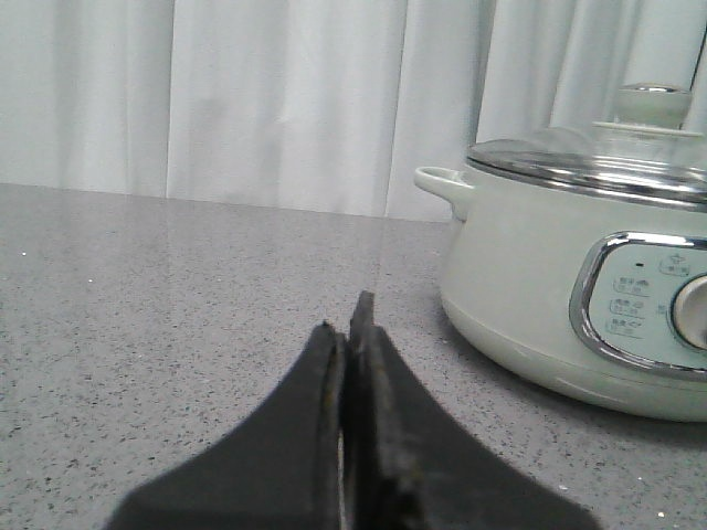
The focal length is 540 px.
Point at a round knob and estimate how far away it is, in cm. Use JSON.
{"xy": [690, 300], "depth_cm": 27.3}
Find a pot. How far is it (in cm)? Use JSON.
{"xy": [572, 281], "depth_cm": 30.0}
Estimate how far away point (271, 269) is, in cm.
52.7
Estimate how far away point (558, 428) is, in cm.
30.4
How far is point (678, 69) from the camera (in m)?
0.735
